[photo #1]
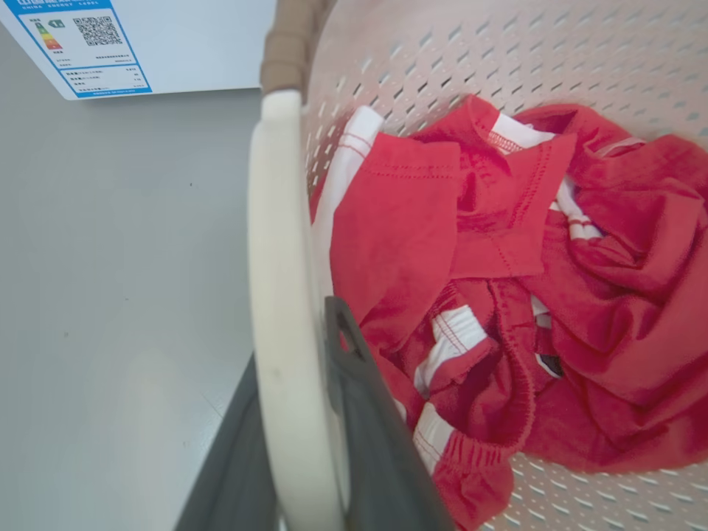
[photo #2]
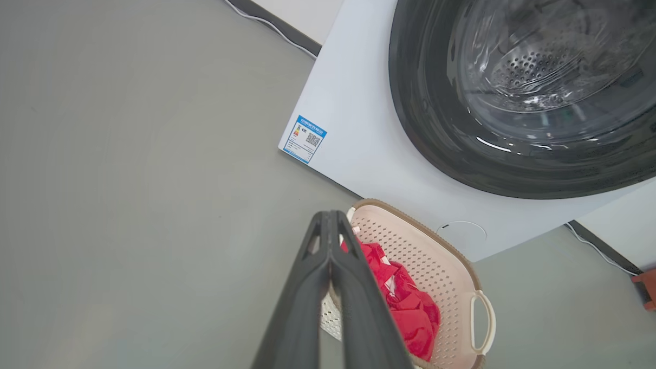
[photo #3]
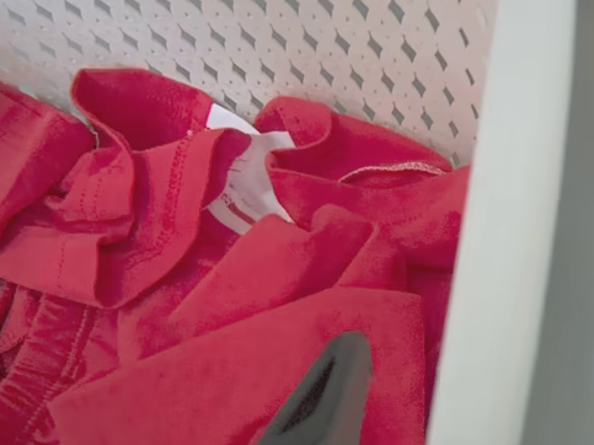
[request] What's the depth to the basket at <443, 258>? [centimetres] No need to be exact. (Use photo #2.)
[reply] 50 centimeters
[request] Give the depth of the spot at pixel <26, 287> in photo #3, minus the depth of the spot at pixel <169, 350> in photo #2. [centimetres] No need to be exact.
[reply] -12 centimeters
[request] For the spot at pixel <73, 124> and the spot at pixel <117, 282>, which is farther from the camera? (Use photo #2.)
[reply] The spot at pixel <73, 124>
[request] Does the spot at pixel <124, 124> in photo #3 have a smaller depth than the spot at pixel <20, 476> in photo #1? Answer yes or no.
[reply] No
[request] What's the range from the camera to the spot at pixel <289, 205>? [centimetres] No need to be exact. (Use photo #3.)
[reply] 20 centimeters
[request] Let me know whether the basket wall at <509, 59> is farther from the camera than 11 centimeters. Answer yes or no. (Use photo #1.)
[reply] Yes
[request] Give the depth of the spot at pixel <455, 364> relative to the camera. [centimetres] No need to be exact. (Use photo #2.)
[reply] 38 centimeters
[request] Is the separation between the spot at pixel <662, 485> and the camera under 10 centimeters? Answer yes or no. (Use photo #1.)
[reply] No
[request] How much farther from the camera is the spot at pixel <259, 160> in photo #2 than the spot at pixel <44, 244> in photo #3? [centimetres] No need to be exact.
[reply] 38 centimeters
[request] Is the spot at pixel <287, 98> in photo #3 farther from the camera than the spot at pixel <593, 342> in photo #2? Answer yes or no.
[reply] No
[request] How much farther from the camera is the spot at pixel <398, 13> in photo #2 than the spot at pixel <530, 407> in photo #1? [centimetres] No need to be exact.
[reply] 18 centimeters
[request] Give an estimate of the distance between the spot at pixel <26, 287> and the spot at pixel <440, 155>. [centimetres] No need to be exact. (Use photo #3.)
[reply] 14 centimeters
